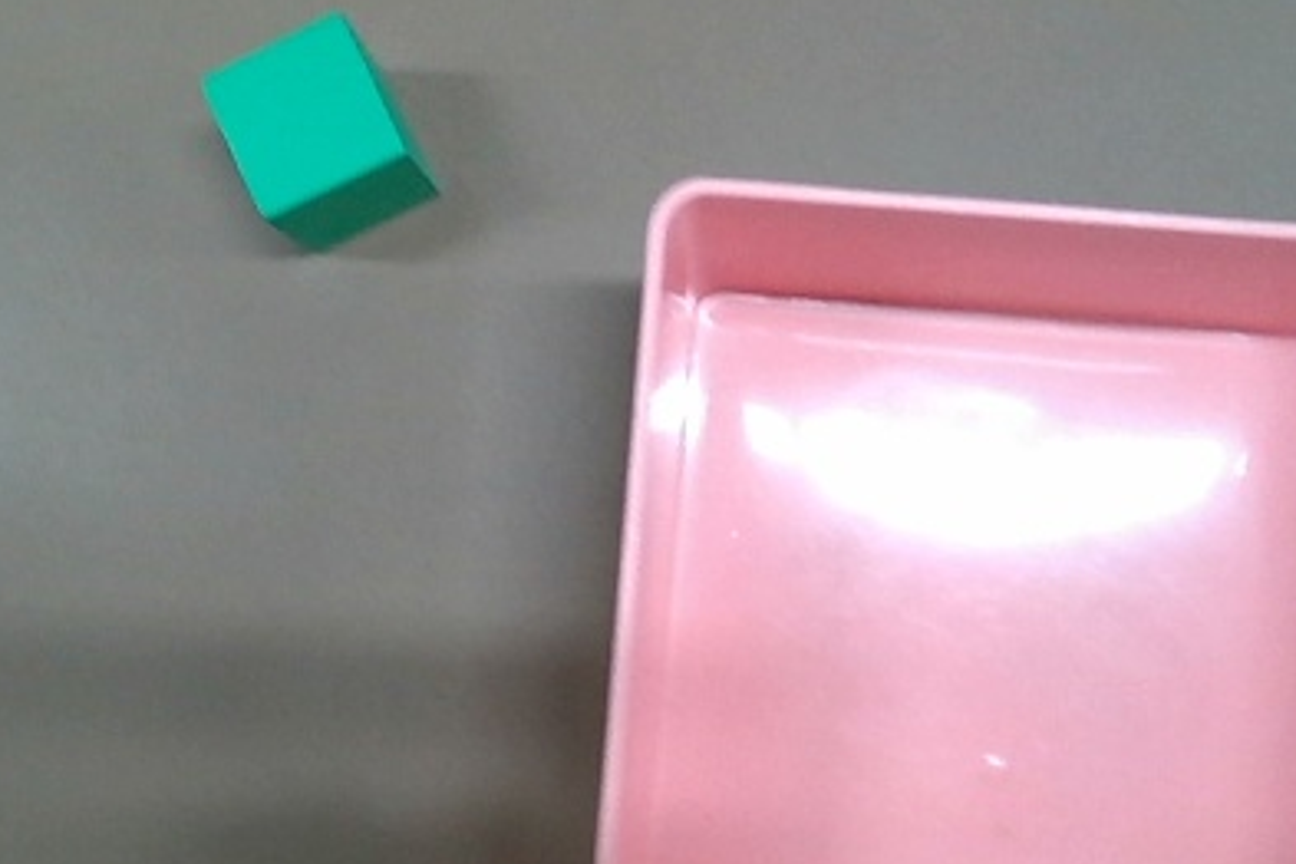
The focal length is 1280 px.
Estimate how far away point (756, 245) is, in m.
0.370
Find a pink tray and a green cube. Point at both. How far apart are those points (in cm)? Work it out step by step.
Pink tray: at (1103, 608), depth ~ 41.7 cm
Green cube: at (321, 140), depth ~ 38.3 cm
Difference across the image ~ 28.6 cm
Depth difference = 41.7 - 38.3 = 3.4 cm
Total distance = sqrt(difference across the image**2 + depth difference**2) = sqrt(28.6**2 + 3.4**2) = 28.8 cm
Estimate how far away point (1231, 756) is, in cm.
41.4
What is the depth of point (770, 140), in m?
0.424
